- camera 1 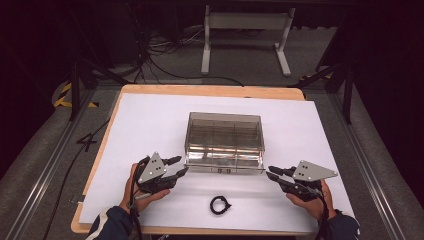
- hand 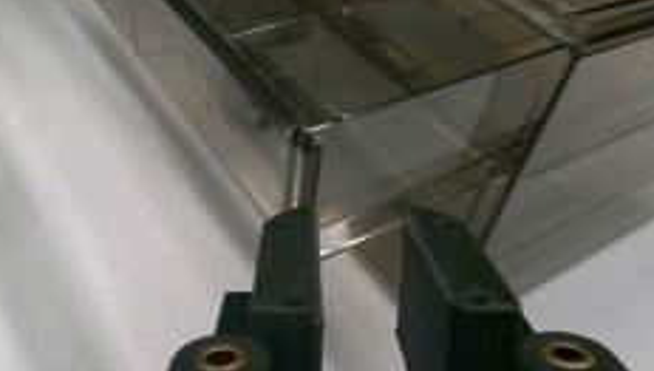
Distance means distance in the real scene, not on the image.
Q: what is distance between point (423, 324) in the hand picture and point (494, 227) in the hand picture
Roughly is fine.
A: Roughly 8cm in a straight line.
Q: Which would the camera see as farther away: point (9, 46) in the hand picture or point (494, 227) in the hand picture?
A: The farther one is point (9, 46) in the hand picture.
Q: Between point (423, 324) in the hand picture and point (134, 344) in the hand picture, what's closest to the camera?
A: I'd say point (423, 324) in the hand picture.
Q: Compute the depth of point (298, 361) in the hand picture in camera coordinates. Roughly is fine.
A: 7cm or so.
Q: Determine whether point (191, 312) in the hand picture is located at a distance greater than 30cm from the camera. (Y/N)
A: N
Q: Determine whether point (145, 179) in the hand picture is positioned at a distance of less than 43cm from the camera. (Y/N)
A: Y
